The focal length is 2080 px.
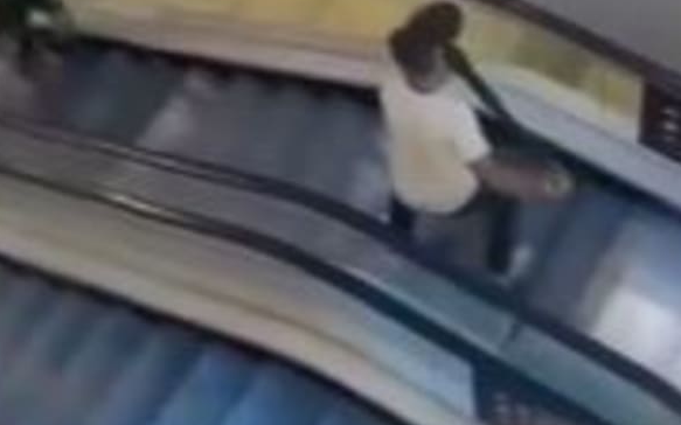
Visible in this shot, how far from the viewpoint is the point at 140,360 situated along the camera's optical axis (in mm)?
5809

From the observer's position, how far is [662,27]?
19.1 ft

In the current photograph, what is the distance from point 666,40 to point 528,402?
1.26 m

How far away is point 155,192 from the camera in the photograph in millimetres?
5633

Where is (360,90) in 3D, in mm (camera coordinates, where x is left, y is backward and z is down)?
(-58, -6032, -354)

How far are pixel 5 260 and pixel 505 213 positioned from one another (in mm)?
1581

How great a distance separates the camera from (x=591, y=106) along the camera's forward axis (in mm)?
5586

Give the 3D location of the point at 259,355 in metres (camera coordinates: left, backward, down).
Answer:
(0.22, -5.64, 0.39)

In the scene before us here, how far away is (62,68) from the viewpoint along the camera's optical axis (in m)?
6.88

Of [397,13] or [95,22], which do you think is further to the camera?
[95,22]

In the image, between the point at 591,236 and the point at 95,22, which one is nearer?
the point at 591,236

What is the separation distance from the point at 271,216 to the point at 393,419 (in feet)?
2.02

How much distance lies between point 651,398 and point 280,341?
97 centimetres

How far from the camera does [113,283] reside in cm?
574

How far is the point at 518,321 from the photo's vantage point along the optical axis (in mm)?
5151

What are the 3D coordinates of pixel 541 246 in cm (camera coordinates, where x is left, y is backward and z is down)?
(-55, -571, 9)

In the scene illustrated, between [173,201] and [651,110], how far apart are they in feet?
4.22

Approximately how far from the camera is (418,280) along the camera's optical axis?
5.25 m

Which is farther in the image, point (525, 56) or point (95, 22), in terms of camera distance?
point (95, 22)

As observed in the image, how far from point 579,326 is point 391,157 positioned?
0.71m

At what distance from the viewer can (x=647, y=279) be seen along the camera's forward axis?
18.5 ft
